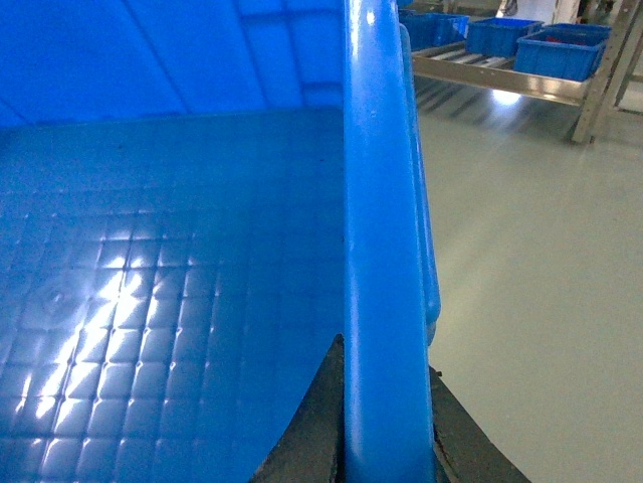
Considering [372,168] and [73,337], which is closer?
[372,168]

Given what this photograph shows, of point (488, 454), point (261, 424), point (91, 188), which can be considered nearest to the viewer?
point (488, 454)

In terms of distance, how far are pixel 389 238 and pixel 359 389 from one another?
0.030 m

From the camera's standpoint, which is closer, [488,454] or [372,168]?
[488,454]

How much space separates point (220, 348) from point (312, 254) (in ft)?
0.264

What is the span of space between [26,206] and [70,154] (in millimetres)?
52

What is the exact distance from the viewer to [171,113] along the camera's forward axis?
1.033ft

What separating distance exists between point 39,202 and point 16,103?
0.284ft

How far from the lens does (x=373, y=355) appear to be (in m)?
0.075

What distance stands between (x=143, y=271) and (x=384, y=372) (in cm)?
23.8

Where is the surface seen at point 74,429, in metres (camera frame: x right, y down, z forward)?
(-0.146, 0.103, 0.228)

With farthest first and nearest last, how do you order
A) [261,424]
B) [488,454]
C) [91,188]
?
[91,188] > [261,424] > [488,454]

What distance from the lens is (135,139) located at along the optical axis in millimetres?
314

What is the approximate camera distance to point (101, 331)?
25.2 centimetres

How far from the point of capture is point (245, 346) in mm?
236

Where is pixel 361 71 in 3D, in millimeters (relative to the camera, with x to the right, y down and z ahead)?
(8, -47, 106)

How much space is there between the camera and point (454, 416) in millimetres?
71

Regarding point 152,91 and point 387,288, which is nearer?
point 387,288

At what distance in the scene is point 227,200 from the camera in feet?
0.935

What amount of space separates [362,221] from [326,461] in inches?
1.81

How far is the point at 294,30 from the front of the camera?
24.4cm

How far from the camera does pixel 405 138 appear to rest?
0.309 feet

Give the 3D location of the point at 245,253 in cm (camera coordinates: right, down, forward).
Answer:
(-5.6, 0.2, 26.6)
